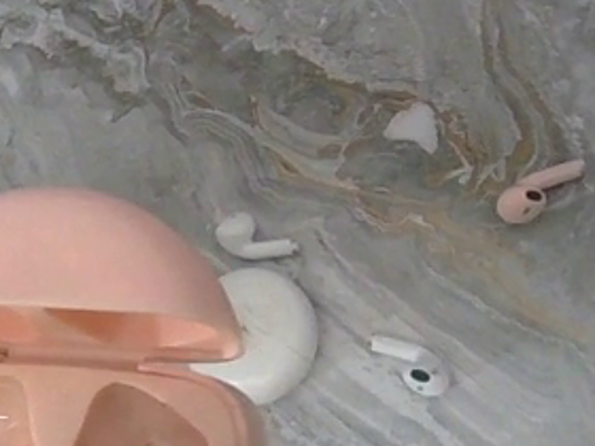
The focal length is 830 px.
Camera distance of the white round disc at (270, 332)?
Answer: 28.8 cm
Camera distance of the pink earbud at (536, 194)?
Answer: 28.2 cm
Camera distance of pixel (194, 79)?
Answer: 36.0 cm
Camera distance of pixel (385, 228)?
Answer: 30.8 cm
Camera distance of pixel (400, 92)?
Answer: 32.4 cm
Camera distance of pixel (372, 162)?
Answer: 31.8 cm
